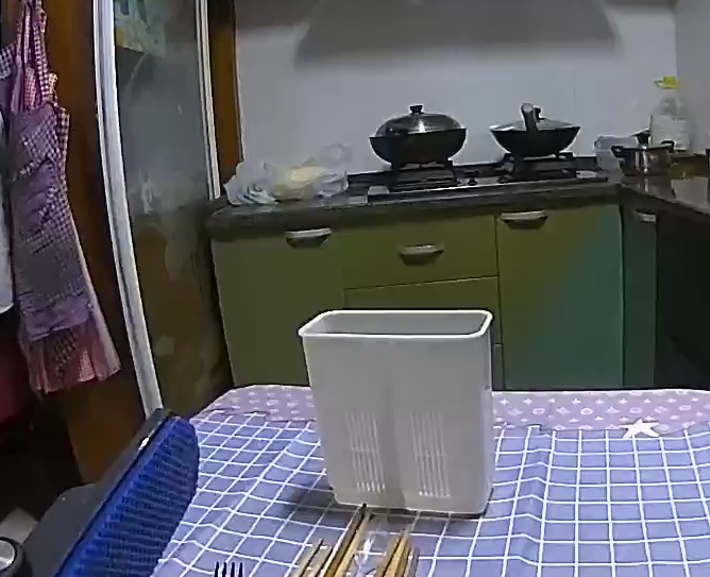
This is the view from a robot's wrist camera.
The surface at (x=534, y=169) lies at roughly 209 cm from the camera.
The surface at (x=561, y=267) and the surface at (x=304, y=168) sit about 93 cm from each other.
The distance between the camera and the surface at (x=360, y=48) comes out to 236 cm.
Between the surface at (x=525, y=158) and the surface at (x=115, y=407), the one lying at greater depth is the surface at (x=525, y=158).
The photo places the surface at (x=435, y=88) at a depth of 238 cm.
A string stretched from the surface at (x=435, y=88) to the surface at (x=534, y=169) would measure 55 cm.
